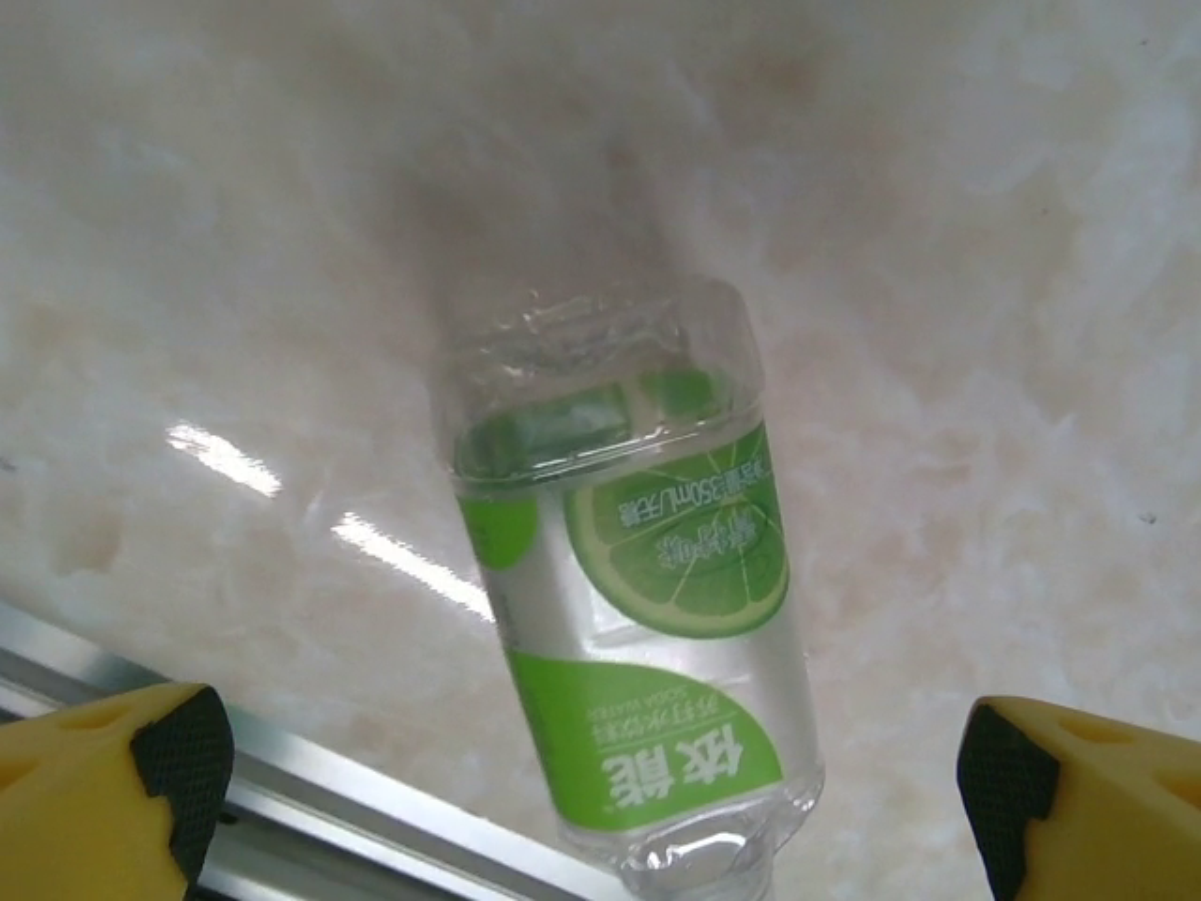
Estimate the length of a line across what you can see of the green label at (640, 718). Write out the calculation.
Real size ≈ 3.7 cm
Edge pixels: (540, 751), (722, 692)
Apparent size = sqrt((722 - 540)^2 + (751 - 692)^2) = 191 px
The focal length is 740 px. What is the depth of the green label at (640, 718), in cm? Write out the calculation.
Depth = focal length * real size / apparent size = 740 * 3.7 / 191 = 14.3 cm
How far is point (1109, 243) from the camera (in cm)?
18.1
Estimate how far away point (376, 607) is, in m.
0.178
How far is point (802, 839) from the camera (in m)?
0.222
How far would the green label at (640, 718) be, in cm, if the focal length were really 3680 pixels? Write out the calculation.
Depth = focal length * real size / apparent size = 3680 * 3.7 / 191 = 71.3 cm
